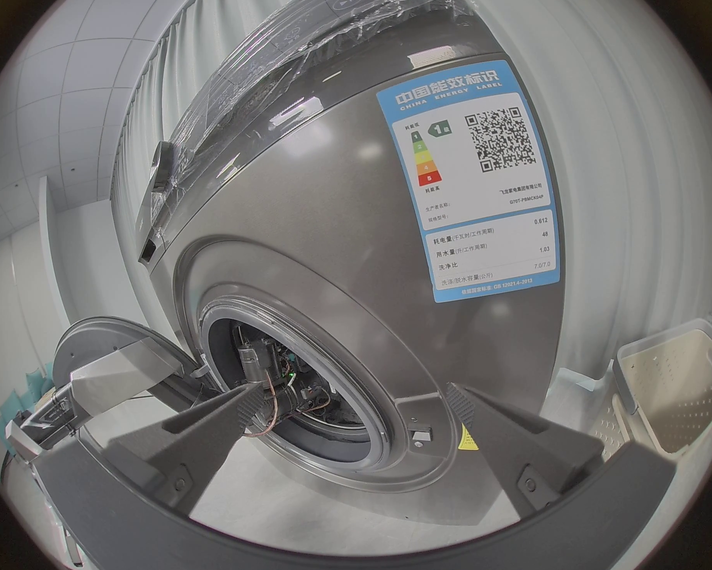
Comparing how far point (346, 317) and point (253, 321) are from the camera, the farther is point (253, 321).
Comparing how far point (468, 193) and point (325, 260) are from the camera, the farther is point (325, 260).
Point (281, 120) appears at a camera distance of 3.6 inches.
